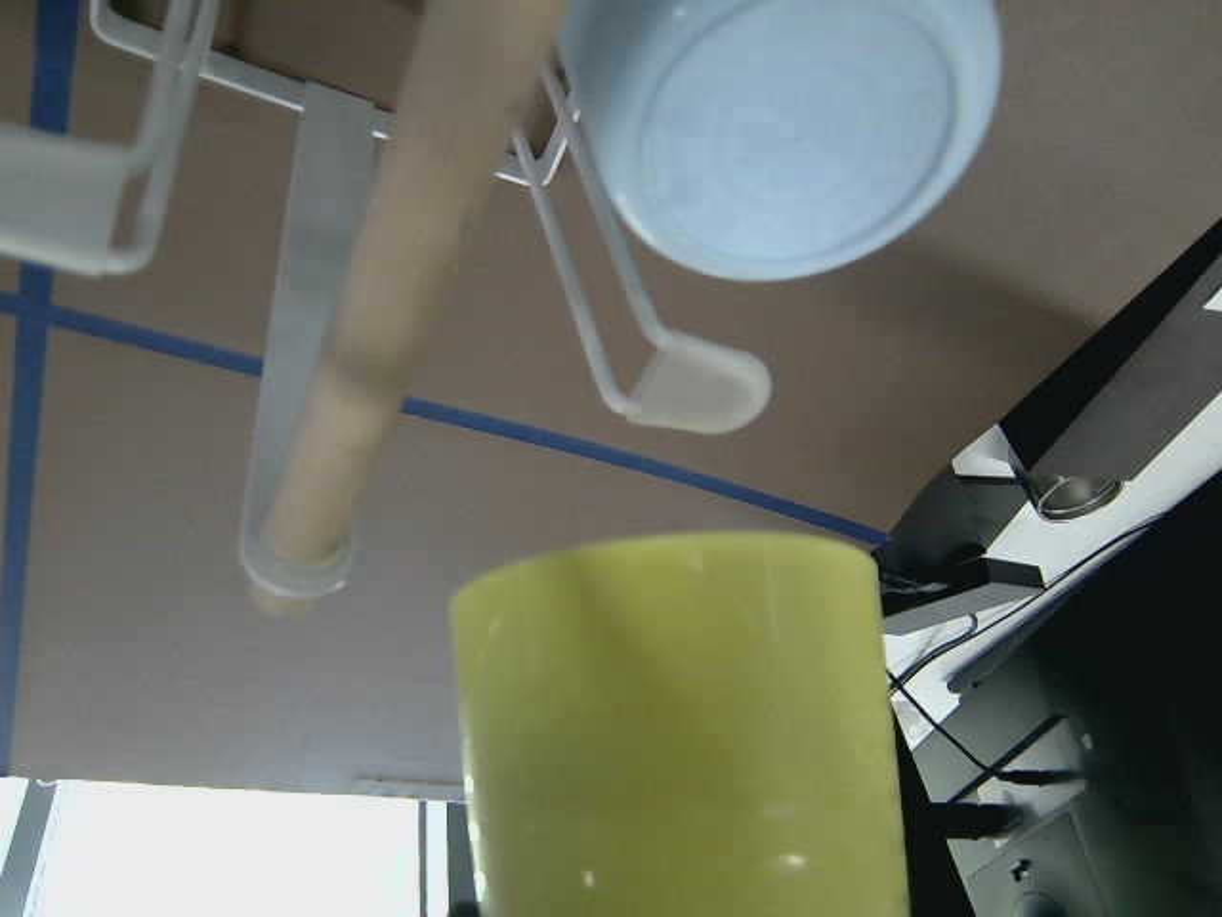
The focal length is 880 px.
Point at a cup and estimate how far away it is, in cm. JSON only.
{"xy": [676, 711], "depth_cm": 11.9}
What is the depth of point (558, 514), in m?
0.435
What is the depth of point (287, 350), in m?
0.186
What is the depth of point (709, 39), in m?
0.111
